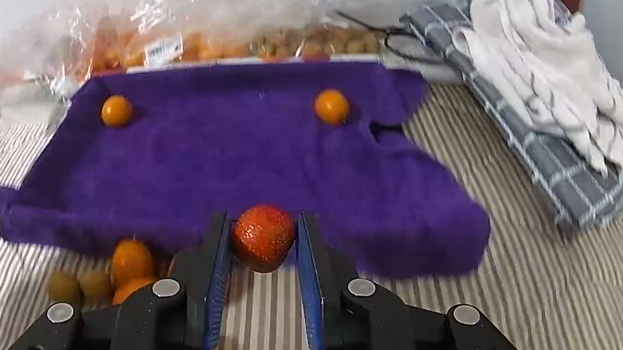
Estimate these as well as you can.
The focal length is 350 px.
Should a centred tool travel away from or towards the left side of the frame to grab the white towel at [546, 68]? away from
If the grey checked cloth at [559, 167] were pushed sideways toward the image's middle, would it go right or left? left
Which side edge of the image is the white towel at [546, 68] close to, right or left? right
